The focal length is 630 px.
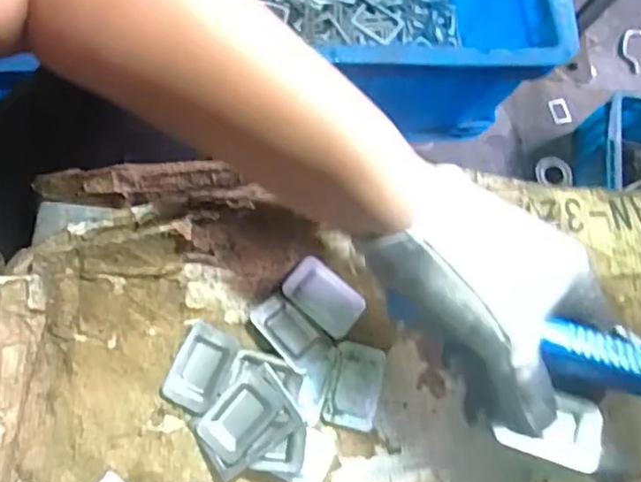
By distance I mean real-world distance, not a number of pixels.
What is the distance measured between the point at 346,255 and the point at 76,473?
0.172 metres

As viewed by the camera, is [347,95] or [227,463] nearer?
[347,95]

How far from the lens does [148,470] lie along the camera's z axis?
30.5 cm

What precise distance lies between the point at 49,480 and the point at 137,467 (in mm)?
42

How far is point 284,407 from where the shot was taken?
1.016 feet

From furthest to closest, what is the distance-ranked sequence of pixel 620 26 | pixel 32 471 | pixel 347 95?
pixel 620 26 > pixel 32 471 > pixel 347 95

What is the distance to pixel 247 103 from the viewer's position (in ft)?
0.794

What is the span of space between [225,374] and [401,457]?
0.096m

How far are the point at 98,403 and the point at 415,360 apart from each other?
0.161 m

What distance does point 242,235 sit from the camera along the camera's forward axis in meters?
0.332

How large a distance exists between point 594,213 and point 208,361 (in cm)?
21.9

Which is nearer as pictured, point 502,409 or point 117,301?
point 502,409

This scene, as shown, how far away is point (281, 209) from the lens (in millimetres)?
333

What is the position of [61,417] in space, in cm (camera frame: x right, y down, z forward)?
(-12.7, 8.7, 30.5)

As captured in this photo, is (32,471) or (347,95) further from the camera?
(32,471)

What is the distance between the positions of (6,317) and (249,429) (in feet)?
0.404

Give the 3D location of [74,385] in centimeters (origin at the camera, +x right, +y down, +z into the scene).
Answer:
(-12.2, 7.1, 30.9)

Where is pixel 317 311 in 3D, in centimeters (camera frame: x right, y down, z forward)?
(-0.2, 3.6, 32.8)

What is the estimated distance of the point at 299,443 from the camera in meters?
0.303

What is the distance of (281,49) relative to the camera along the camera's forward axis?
0.855 ft

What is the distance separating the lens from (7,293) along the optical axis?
0.874ft

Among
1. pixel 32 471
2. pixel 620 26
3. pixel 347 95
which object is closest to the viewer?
pixel 347 95

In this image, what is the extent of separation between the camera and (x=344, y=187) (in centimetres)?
24.4
